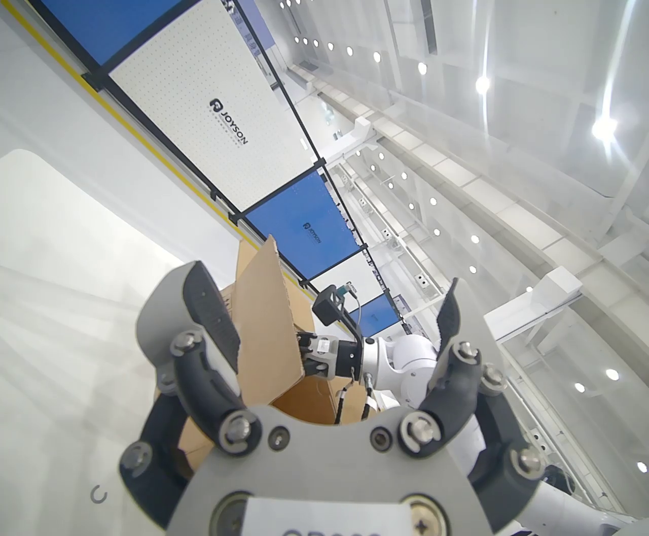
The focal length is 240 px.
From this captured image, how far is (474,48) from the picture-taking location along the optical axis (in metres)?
6.194

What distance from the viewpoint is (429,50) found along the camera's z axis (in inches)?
291.18

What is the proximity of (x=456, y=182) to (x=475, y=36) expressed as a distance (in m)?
4.019

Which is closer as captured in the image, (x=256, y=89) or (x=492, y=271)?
(x=256, y=89)

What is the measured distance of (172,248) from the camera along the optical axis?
156.4 cm

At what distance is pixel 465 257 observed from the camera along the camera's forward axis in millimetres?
9125

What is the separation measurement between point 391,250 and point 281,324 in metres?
9.315

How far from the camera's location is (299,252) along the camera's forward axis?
3332 mm

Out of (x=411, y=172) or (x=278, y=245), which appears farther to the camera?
(x=411, y=172)

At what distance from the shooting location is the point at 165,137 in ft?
6.432

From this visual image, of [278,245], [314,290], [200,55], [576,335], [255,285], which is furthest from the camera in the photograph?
[576,335]

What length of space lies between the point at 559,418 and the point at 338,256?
31.779 ft

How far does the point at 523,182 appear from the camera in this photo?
729.3 centimetres

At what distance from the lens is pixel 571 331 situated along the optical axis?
6874mm

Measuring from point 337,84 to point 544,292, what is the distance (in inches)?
441.26

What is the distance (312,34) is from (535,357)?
51.134 feet

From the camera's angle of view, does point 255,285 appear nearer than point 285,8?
Yes

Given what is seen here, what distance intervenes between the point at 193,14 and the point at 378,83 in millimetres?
10448

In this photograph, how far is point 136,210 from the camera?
1.434 m

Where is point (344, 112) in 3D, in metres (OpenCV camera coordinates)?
(0.605, -6.735, 10.308)

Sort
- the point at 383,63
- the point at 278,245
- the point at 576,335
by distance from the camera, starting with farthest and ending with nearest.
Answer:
the point at 383,63 → the point at 576,335 → the point at 278,245

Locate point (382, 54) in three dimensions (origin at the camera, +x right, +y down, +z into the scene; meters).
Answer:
(1.881, -7.892, 8.522)

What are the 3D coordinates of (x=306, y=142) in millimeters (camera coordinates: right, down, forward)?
(-235, -1241, 2357)
